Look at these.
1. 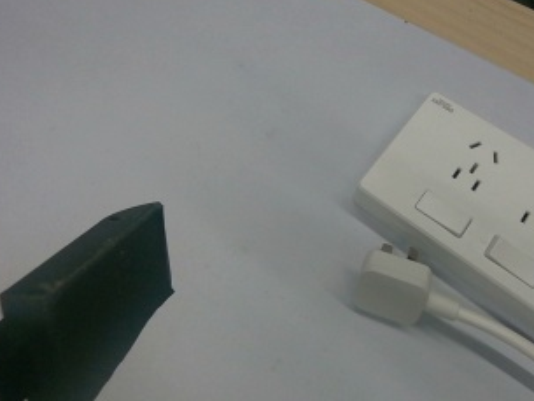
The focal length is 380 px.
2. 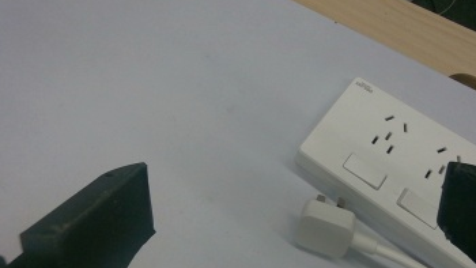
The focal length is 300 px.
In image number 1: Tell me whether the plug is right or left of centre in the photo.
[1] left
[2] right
2
